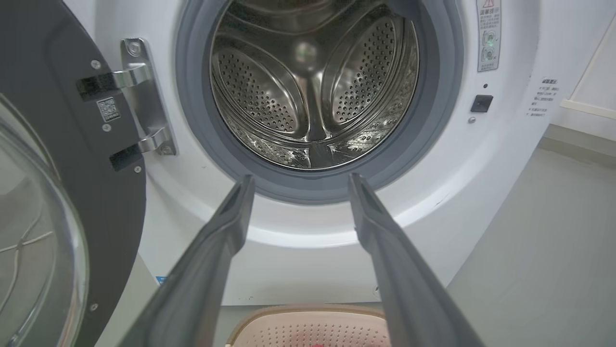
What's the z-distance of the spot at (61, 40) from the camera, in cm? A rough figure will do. about 18 centimeters
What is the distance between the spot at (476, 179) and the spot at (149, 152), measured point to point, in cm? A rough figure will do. about 46 centimeters
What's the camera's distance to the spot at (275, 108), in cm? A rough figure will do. about 69 centimeters
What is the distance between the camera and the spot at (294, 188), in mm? about 371 millimeters
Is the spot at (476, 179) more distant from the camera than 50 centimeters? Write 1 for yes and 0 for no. 0
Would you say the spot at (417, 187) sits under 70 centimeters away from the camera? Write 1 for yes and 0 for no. 1
